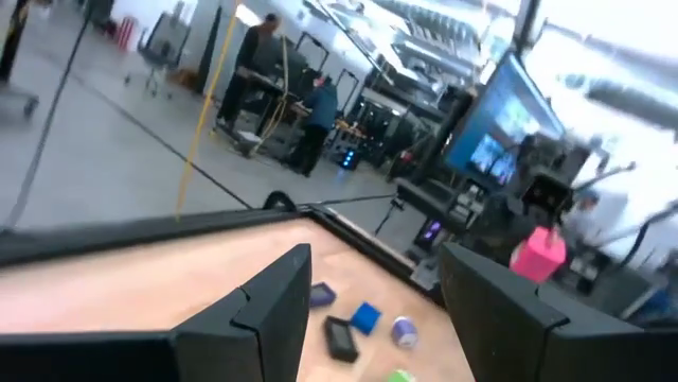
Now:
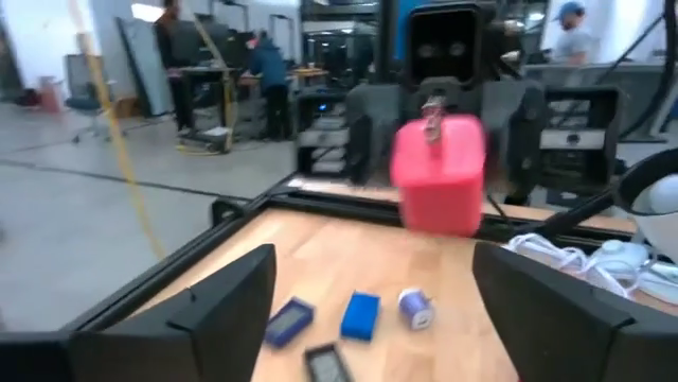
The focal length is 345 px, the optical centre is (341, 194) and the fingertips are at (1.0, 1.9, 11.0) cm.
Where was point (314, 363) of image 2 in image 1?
[332, 326]
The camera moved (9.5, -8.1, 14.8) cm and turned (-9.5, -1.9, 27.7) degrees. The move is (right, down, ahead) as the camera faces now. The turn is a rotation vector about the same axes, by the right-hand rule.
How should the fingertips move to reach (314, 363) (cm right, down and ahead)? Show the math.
Same point in image 1: (332, 326)
Lens distortion: small
With the camera's turn undone = (332, 326) rotated by (9.5, 1.9, -27.7) degrees = (390, 253)
Disparity in y = 253 - 363 = -110 px
Pixels from centre = 253 - 194 = 59 px
Depth = (focal length · move down - pixels from centre · move ahead) / disparity = (345 · (-8.1) - 59 · 14.8) / (-110) = (-2794.5 - 873.2) / (-110) = -3667.7 / (-110) = 33.3 cm
Right of the camera = (x - centre x) · depth / focal length = (314 - 341) · 33.3 / 345 = -2.6 cm
Down from the camera = (y - centre y) · depth / focal length = (363 - 194) · 33.3 / 345 = 16.3 cm
From the fingertips = (right, down, depth) - fingertips = (-2.6, 16.3, 33.3) - (1.0, 1.9, 11.0) = (-3.6, 14.4, 22.3) cm
Between the fingers? no
